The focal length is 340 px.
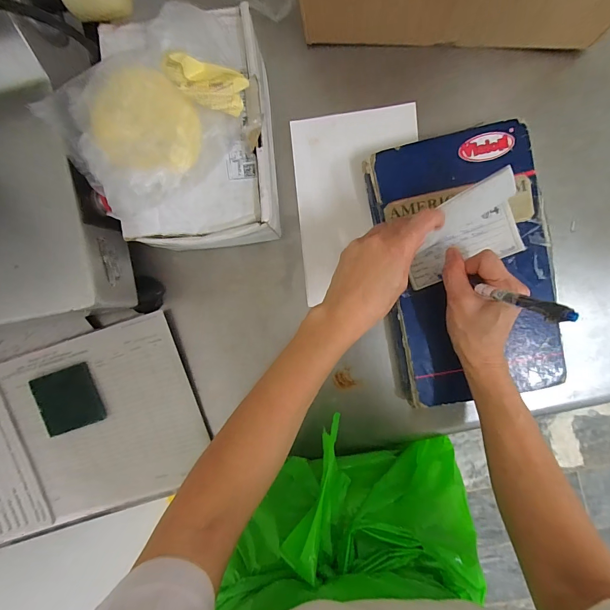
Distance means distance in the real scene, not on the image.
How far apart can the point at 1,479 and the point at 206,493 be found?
1.301 ft

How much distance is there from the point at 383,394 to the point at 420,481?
0.325ft

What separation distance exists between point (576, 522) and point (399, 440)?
18.3cm

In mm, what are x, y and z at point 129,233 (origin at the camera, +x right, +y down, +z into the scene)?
(-165, -67, 318)

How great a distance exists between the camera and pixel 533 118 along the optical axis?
14.46 inches

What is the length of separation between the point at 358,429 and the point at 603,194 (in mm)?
382

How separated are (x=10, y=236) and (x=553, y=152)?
0.800 m

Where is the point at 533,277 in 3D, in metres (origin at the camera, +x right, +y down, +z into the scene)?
(0.234, -0.028, 0.350)

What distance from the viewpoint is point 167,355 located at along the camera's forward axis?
1.321 feet

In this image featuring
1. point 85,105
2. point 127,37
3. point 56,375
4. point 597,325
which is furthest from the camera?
point 56,375

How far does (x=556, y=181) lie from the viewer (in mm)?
372

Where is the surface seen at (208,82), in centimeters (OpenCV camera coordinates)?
(-7.6, -17.4, 26.5)

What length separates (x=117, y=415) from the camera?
42.0 cm

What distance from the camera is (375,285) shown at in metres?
0.289

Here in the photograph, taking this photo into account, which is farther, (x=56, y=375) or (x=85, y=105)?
(x=56, y=375)

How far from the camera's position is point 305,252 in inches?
15.48

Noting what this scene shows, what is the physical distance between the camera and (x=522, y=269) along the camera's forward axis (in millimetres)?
352

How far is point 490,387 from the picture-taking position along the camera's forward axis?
30.8 centimetres

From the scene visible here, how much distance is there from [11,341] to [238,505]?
381 mm

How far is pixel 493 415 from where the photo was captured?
308 mm

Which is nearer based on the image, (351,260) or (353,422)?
(351,260)

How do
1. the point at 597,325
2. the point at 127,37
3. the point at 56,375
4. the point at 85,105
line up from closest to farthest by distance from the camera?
the point at 85,105 → the point at 127,37 → the point at 597,325 → the point at 56,375

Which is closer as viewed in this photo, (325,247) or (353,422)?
(325,247)
